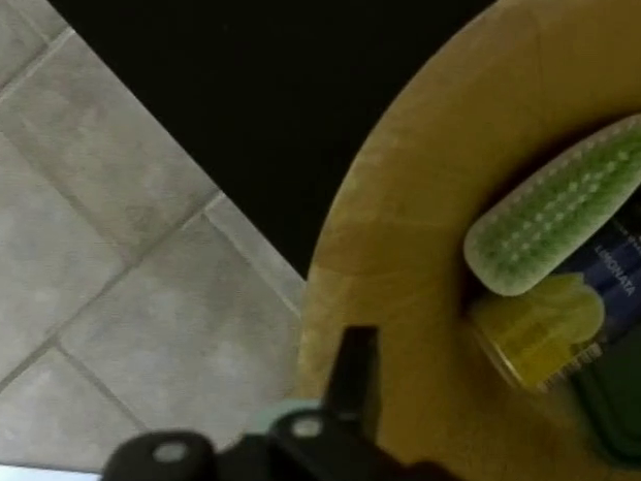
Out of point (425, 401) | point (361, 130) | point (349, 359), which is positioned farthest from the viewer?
point (361, 130)

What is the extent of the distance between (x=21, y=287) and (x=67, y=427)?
0.245m

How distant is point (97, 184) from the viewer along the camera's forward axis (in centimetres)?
126.2

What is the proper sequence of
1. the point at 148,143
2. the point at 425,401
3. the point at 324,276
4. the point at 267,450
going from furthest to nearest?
the point at 148,143
the point at 425,401
the point at 324,276
the point at 267,450

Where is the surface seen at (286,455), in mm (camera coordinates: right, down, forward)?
(-5, 31, 109)

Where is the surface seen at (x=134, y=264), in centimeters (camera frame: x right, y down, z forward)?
(-29.2, 4.1, 127.4)

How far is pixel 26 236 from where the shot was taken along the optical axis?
4.229 feet

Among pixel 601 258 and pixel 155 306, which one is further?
pixel 155 306

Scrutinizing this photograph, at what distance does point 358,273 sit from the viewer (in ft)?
0.833

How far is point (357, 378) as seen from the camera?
0.133 meters

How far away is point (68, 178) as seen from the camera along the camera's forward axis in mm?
1266

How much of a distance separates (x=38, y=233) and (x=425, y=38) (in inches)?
40.55

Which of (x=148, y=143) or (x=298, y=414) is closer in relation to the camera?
(x=298, y=414)

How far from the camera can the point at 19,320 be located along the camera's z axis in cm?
131.2

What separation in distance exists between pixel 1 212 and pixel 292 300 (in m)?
0.474

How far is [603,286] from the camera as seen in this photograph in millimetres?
321

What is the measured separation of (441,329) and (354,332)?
19.7 cm

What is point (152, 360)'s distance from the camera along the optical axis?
4.252ft

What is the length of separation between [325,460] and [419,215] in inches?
7.12

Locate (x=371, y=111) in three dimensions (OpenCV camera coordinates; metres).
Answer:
(0.027, -0.066, 0.396)

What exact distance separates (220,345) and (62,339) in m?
0.254

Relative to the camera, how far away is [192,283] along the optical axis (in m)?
1.268
